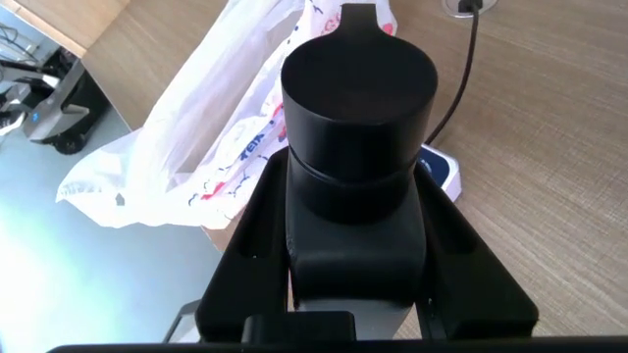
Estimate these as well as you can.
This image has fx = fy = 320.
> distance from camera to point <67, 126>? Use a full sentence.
In camera coordinates, point <67, 126> has a depth of 160.9 centimeters.
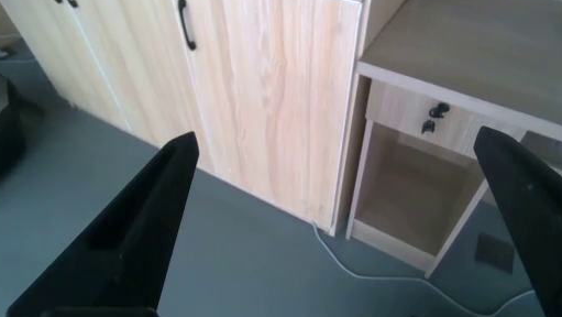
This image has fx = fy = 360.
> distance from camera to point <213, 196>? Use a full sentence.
In camera coordinates, point <213, 196> has a depth of 122.1 centimeters.
